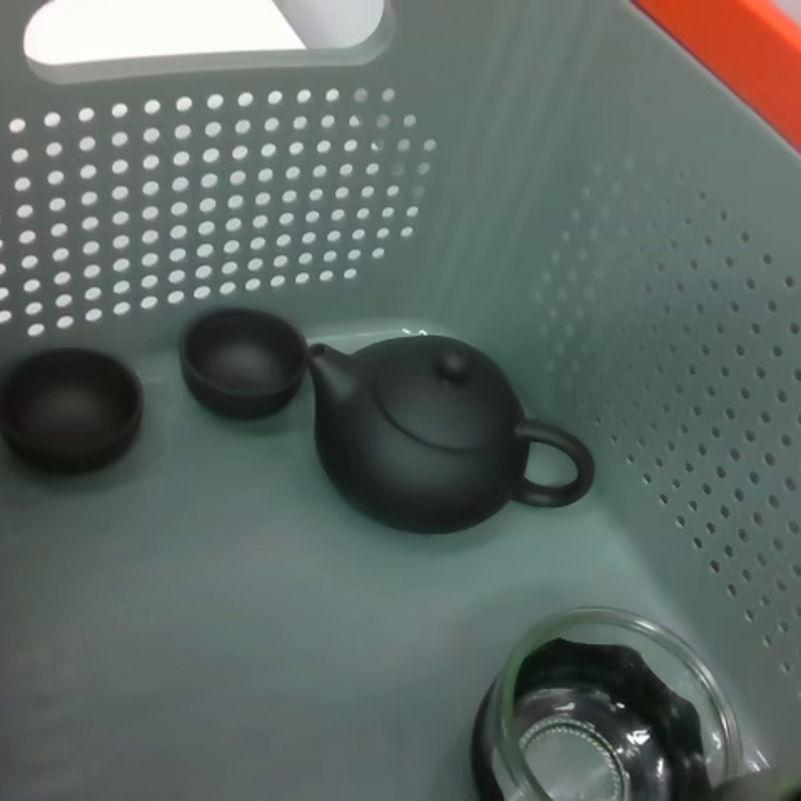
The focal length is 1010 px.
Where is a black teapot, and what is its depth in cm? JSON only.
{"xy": [423, 433], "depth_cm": 35.9}
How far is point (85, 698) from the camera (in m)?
0.312
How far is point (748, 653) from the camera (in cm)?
36.3
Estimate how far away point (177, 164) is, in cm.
33.0
